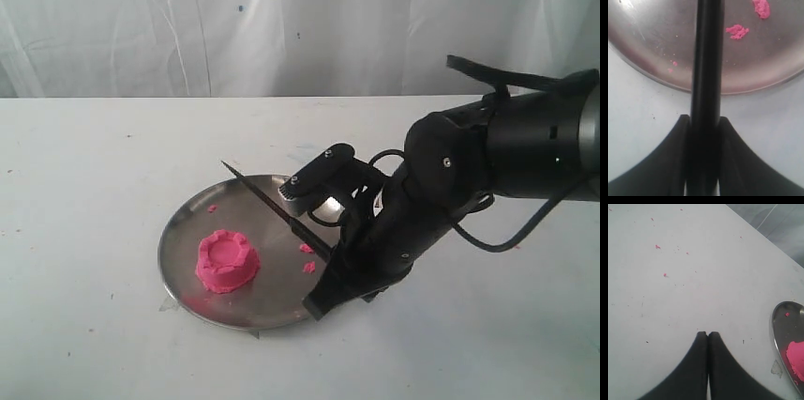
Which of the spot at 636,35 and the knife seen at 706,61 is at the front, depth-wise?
knife seen at 706,61
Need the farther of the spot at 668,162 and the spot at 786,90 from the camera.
spot at 786,90
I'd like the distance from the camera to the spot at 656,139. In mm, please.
191
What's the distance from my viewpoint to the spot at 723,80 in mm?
184
